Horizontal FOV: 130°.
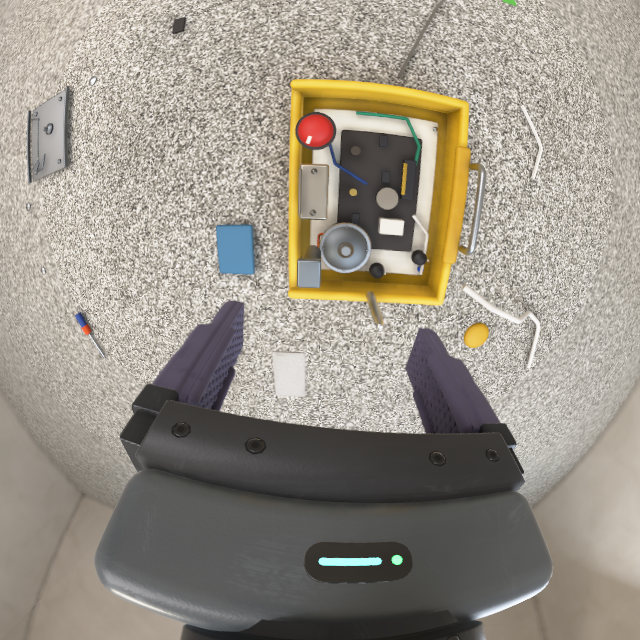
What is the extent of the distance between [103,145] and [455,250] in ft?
3.190

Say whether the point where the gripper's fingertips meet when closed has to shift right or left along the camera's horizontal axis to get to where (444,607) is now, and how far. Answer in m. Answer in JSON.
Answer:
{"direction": "right", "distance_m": 0.016}

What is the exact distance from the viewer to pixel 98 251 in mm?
683

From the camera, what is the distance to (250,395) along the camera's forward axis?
93.2cm

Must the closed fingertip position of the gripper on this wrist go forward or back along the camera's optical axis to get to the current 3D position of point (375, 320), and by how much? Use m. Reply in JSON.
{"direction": "forward", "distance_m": 0.359}

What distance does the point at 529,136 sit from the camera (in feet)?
1.630

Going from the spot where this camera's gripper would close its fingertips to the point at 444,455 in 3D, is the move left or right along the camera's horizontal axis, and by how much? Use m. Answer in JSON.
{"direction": "right", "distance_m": 0.025}

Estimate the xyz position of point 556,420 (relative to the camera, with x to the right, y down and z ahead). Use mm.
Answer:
(1217, 517, 1032)

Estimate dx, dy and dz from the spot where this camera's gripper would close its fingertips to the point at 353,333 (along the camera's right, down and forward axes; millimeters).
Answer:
(90, 29, 648)

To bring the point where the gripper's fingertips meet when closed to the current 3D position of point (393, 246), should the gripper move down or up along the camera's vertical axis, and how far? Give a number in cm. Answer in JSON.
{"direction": "up", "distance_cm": 17.9}

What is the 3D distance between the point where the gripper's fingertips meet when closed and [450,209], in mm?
509

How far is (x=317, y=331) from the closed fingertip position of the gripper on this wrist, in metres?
0.648

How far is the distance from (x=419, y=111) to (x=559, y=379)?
1160mm

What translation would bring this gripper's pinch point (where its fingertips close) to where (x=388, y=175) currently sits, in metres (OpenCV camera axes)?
(0.141, -0.318, 0.386)

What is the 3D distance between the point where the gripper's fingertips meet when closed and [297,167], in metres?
0.488

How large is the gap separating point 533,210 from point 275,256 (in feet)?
2.415

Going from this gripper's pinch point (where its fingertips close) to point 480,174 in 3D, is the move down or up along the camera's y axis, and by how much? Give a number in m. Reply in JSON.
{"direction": "up", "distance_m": 0.284}

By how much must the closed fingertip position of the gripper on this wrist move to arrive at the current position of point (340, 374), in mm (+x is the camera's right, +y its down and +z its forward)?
(59, 161, 721)

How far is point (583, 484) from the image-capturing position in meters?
1.186

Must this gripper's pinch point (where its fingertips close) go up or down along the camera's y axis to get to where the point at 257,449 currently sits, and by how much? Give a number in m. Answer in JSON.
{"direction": "down", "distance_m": 0.019}
